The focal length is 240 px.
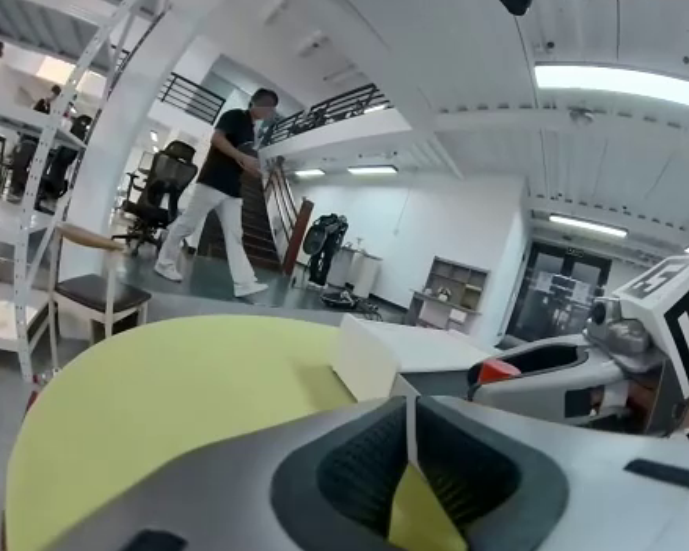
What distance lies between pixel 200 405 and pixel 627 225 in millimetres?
4694

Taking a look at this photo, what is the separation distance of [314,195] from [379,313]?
3944 millimetres

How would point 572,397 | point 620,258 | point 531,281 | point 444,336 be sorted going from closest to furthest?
point 572,397 → point 444,336 → point 620,258 → point 531,281

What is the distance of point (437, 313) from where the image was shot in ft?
10.450

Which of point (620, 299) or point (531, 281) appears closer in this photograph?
point (620, 299)

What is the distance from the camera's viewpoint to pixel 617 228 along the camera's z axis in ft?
6.043

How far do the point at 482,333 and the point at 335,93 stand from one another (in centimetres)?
785.4

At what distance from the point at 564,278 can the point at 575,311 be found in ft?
2.592

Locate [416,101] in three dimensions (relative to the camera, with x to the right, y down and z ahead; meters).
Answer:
(0.695, -1.960, 2.217)

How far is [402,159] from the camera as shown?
12.841 ft

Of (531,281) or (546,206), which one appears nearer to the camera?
(546,206)

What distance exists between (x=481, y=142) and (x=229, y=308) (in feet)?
10.933

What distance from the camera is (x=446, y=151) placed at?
9.114ft

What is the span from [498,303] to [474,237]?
3.987ft

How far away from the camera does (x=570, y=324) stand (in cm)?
350.8

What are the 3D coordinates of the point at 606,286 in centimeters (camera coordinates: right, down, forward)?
(535.7, 19.7, 301.9)

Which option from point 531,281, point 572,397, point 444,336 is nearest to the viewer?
point 572,397

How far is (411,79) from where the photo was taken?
2.023m

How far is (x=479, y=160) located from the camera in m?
2.908

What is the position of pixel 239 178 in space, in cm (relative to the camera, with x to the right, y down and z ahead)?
(-86.6, -76.9, 185.6)

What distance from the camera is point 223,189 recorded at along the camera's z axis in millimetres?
1765

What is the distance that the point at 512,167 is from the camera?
8.677ft

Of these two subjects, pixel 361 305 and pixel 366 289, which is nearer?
pixel 361 305
